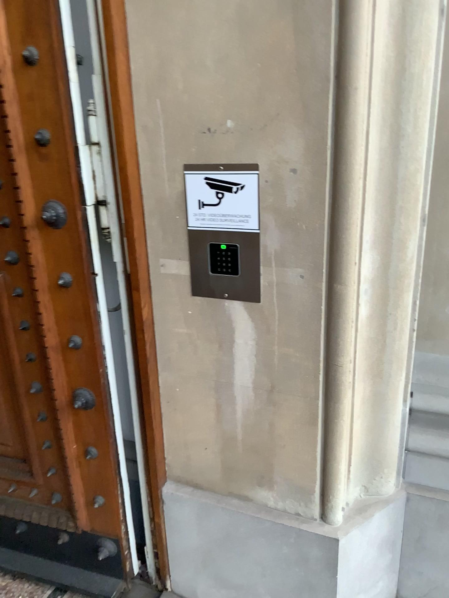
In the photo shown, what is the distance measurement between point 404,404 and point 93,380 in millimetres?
947

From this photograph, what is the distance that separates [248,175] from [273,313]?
1.16ft

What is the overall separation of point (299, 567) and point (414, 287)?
34.7 inches

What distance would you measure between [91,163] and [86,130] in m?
0.13

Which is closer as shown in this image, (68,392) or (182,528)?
(68,392)

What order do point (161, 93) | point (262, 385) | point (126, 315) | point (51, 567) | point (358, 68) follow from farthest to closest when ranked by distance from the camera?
point (51, 567) > point (126, 315) > point (262, 385) > point (161, 93) > point (358, 68)

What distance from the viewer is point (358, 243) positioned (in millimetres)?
1196

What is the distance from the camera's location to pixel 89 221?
1352mm

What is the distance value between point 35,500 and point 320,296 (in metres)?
1.26

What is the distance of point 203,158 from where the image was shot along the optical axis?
1228 millimetres

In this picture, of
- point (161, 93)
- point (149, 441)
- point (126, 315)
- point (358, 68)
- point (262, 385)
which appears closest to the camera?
point (358, 68)

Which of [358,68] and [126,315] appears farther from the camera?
[126,315]

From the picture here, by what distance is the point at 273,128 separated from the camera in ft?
3.72

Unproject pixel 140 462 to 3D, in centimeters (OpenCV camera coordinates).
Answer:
(-29, 60, 175)

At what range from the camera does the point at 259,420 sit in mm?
1405

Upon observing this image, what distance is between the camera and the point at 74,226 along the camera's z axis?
1334mm

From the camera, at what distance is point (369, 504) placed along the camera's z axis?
1.49m

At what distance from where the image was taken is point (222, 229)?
1.26 m

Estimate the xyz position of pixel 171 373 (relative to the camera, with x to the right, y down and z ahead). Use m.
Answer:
(-0.16, 0.24, 1.49)

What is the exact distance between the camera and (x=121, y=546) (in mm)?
1698

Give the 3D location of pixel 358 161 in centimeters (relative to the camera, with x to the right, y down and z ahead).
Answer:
(30, -30, 112)

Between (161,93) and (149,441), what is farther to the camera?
(149,441)

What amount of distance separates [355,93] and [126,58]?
1.84 feet
